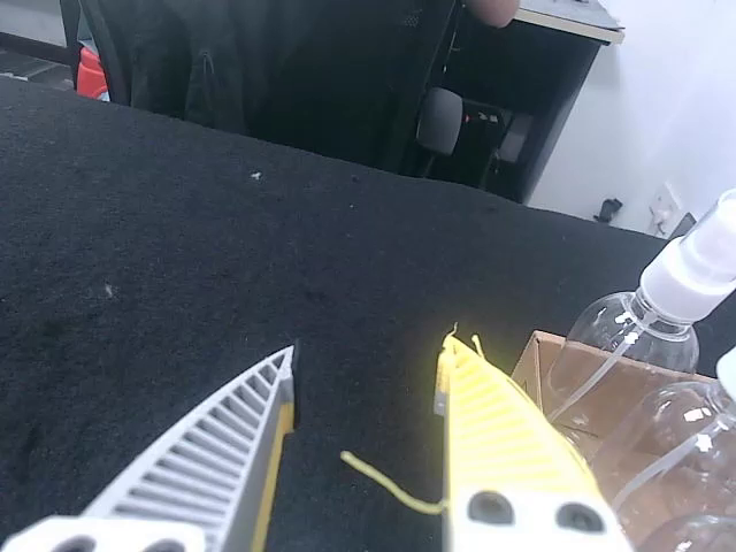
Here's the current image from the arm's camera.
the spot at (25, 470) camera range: 246mm.
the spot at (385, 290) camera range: 403mm.
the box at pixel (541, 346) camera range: 219mm.
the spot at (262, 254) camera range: 410mm.
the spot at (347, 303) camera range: 384mm.
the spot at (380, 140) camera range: 729mm.
